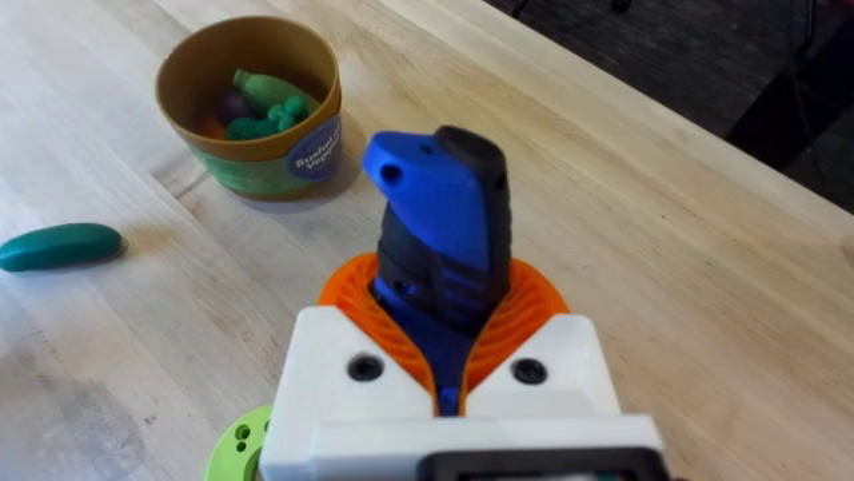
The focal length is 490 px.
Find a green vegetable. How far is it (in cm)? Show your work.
Location: (70, 245)
Edges: (57, 226), (63, 266)
Size in pixels = sqrt((63 - 57)^2 + (266 - 226)^2) = 40 px
Real size ≈ 3.2 cm
Depth = focal length * real size / size in pixels = 490 * 3.2 / 40 = 39.2 cm
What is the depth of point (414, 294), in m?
0.156
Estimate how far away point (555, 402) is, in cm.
11.1
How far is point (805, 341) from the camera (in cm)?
40.2
